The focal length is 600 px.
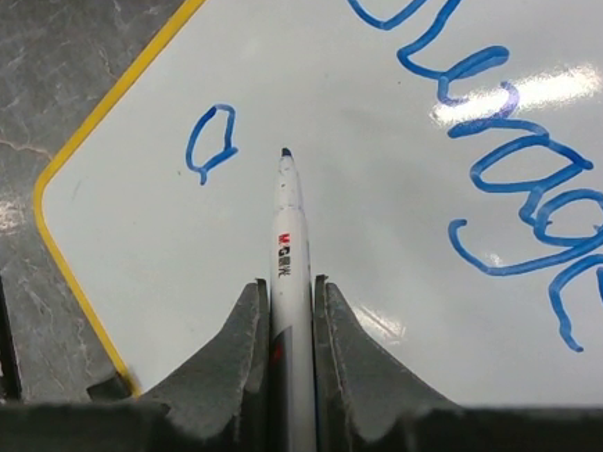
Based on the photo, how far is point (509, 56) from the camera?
0.180m

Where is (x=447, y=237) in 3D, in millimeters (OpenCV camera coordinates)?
(49, 4, 203)

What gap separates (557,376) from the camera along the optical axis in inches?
7.77

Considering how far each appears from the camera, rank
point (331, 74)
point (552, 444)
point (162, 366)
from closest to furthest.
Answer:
point (552, 444)
point (331, 74)
point (162, 366)

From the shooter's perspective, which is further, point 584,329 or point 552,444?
point 584,329

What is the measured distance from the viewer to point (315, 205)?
8.86 inches

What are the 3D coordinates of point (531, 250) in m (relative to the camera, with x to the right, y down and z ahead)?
(0.073, 0.008, 0.191)

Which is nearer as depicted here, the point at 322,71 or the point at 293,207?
the point at 293,207

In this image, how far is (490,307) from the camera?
20.2cm

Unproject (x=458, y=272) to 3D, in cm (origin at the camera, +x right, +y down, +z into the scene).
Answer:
(5.4, 1.6, 20.4)

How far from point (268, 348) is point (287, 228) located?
5.1 centimetres

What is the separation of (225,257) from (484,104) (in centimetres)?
12.3

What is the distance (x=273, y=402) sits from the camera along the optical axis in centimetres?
10.5

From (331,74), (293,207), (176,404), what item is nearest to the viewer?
(176,404)

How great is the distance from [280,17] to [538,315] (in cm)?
13.6

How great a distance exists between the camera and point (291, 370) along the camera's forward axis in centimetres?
11.2

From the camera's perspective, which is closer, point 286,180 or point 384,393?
point 384,393

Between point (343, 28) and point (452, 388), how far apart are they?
13.4 centimetres

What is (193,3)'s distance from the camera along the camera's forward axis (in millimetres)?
231

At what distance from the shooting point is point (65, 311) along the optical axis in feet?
1.108

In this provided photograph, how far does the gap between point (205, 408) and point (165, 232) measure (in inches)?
7.88

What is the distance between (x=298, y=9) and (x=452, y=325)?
0.406 ft

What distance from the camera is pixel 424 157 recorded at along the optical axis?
0.200 metres
